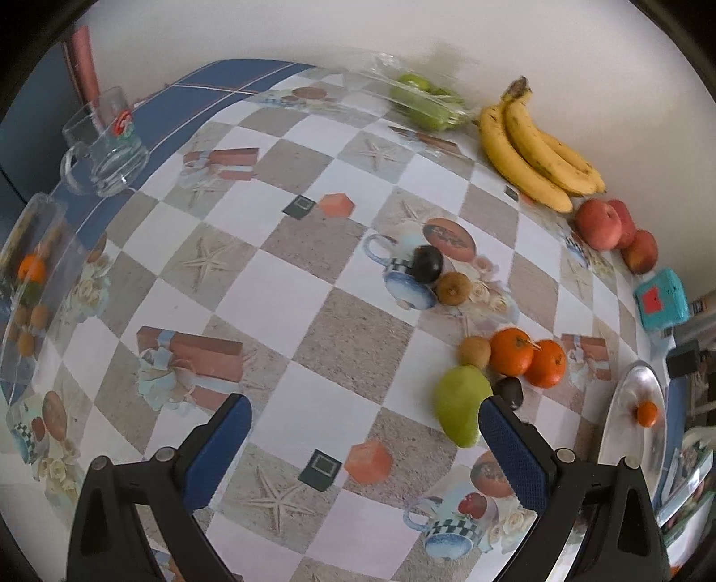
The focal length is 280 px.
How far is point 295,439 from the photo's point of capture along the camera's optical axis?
15.8 cm

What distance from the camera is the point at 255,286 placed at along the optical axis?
0.187m

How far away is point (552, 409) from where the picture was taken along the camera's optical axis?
0.193m

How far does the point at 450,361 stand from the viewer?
193 mm

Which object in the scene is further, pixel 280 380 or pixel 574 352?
pixel 574 352

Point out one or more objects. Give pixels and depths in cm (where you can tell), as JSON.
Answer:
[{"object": "mango", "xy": [461, 410], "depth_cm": 15.0}, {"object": "glass mug", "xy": [105, 148]}]

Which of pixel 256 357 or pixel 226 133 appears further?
pixel 226 133

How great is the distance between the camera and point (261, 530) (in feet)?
0.432

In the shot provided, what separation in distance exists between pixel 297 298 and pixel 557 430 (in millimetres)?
250

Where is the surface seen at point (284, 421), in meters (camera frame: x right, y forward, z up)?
(-0.050, 0.161, -0.067)

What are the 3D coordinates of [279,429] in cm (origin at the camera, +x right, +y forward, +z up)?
(-5.3, 15.9, -7.2)

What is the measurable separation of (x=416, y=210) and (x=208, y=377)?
21.7cm

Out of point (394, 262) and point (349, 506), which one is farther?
point (394, 262)

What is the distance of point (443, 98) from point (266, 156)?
0.766ft

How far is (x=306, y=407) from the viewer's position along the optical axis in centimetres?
16.6

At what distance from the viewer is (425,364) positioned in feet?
0.619

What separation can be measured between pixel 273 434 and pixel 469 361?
0.138 m

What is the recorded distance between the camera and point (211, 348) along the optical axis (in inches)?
6.59
